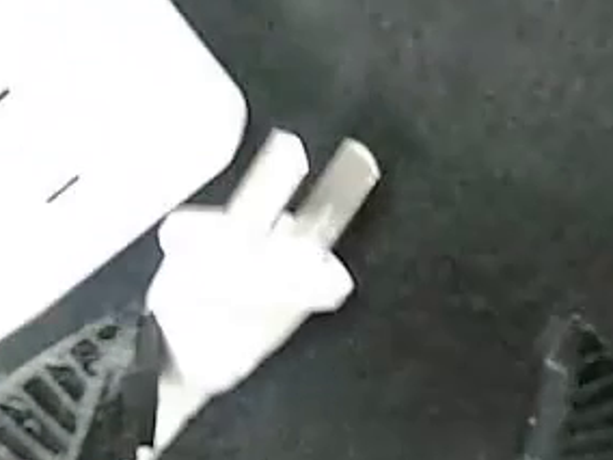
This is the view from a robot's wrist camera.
Q1. If I'm looking through this camera, how far away is the loose white two-prong plug located at (x=242, y=273)? Answer in cm.
A1. 11.7 centimetres

Q2. Find the depth of the spot at pixel (x=173, y=163). Answer in cm.
A2. 11.2 centimetres

Q3. Which is more close to camera, the spot at pixel (x=370, y=247) or the spot at pixel (x=93, y=44)?
A3. the spot at pixel (x=93, y=44)

Q4. How far away from the viewer does the white outlet socket located at (x=18, y=145) sit? Answer in cm.
A4. 11.2 centimetres

Q5. dist the spot at pixel (x=223, y=152) to the white outlet socket located at (x=18, y=145)? Answer in cm.
A5. 2.4 centimetres

